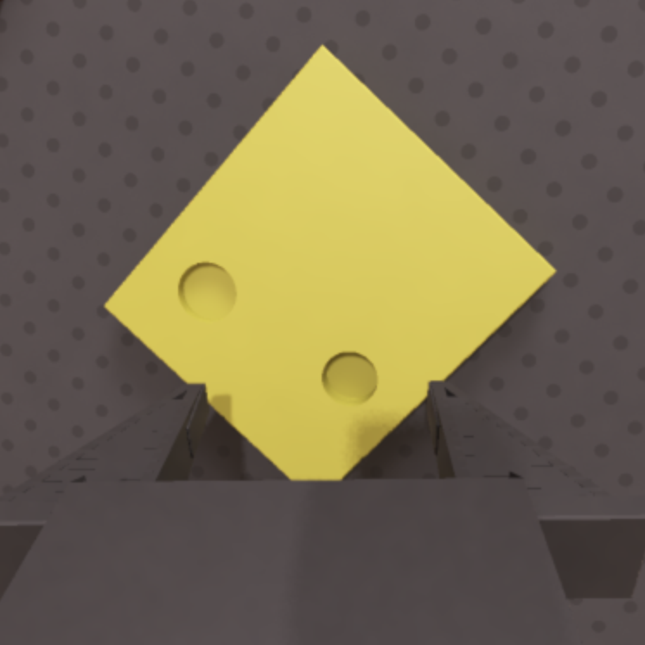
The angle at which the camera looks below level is 75 degrees.
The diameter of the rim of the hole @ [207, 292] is 2 cm.
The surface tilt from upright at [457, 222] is 90 degrees.
